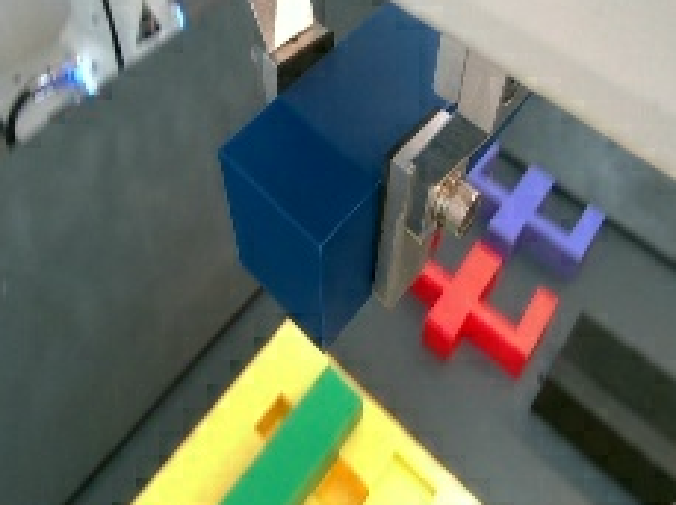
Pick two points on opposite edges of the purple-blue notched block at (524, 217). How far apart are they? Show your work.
Physical size ≈ 10.2 cm
Opposite edges: (505, 253), (548, 176)
Size in pixels = √((548 - 505)² + (253 - 176)²) = 88 px
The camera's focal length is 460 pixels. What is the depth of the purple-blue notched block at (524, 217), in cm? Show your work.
Depth = focal length × physical size / size in pixels = 460 × 10.2 / 88 = 53.3 cm
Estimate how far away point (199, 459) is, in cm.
36.9
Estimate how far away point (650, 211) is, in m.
0.525
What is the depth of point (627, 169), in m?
0.534
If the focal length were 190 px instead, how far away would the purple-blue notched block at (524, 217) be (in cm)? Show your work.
Depth = focal length × physical size / size in pixels = 190 × 10.2 / 88 = 22.0 cm
